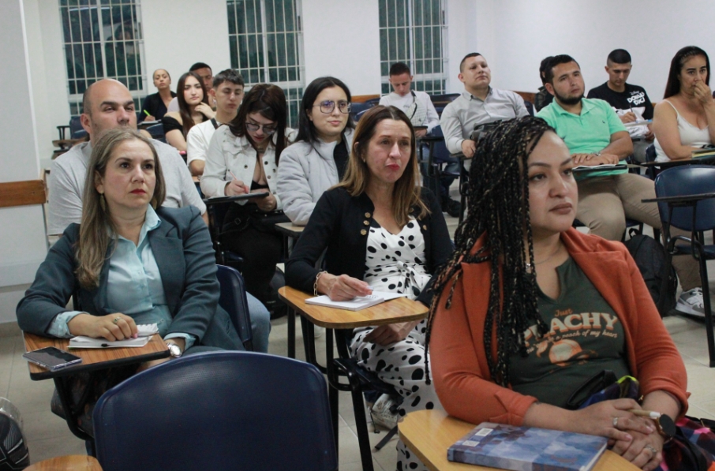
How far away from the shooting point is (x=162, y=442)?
1349 mm

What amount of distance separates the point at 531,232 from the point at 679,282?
3071 mm

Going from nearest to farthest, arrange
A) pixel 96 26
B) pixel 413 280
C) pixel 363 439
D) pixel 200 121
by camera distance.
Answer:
pixel 363 439 → pixel 413 280 → pixel 200 121 → pixel 96 26

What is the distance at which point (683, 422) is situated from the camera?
146 cm

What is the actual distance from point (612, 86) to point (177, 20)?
20.0ft

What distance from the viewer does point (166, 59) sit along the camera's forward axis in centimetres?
997

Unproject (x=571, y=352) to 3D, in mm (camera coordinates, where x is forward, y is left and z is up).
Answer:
(1488, -425, -232)

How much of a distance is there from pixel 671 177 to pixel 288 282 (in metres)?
2.06

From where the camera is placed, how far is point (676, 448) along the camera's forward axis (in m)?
1.35

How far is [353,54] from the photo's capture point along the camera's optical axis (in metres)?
10.7

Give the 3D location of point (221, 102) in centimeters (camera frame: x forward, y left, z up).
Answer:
(466, 84, 82)

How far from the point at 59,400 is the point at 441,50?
9907mm

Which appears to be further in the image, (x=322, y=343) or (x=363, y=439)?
(x=322, y=343)

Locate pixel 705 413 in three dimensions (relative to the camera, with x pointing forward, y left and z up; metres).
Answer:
(2.73, -1.27, -0.65)

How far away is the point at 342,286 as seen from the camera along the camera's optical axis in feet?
7.28

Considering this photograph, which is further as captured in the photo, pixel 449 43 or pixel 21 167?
pixel 449 43

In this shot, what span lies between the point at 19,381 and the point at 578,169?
294 centimetres

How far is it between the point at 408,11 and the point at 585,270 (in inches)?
393

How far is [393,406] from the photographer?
7.72ft

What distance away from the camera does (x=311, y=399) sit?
141 cm

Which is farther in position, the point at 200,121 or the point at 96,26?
the point at 96,26

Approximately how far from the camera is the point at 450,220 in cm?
665

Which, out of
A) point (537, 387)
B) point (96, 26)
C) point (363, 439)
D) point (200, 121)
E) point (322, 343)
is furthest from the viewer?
point (96, 26)
